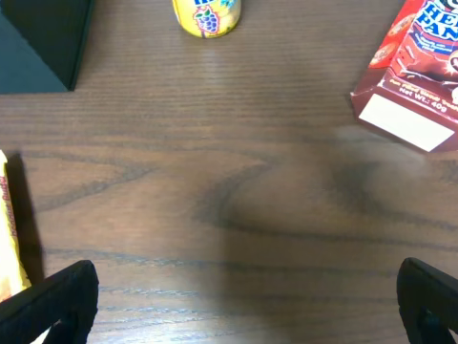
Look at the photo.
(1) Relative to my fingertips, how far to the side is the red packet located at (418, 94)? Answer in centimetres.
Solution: 11.0 to the right
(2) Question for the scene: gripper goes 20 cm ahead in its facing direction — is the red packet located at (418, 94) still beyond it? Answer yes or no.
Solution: No.
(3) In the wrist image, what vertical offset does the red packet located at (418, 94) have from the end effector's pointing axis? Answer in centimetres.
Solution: 3.5 up
